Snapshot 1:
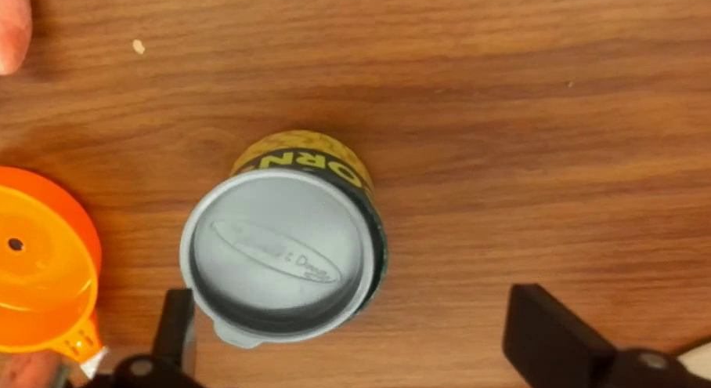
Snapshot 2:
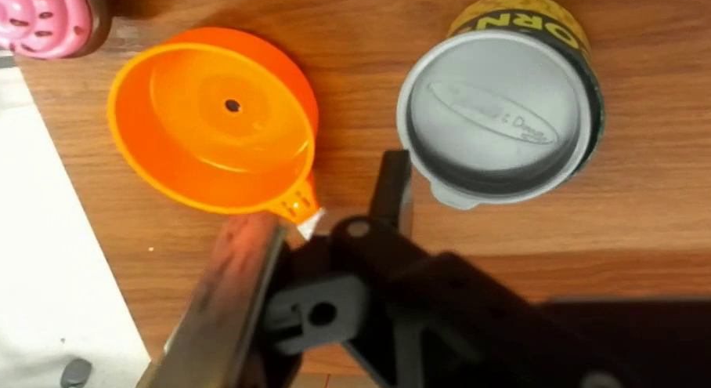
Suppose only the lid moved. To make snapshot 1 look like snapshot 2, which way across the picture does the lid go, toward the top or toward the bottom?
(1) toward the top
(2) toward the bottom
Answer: 1
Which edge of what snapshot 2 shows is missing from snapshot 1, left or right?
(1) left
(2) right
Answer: 1
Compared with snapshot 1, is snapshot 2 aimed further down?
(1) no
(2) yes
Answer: 2
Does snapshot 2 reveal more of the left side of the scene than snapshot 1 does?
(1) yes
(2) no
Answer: 1
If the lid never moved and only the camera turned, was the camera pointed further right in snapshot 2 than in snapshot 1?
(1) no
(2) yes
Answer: 1
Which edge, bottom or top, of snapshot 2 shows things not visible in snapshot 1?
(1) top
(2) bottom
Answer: 2
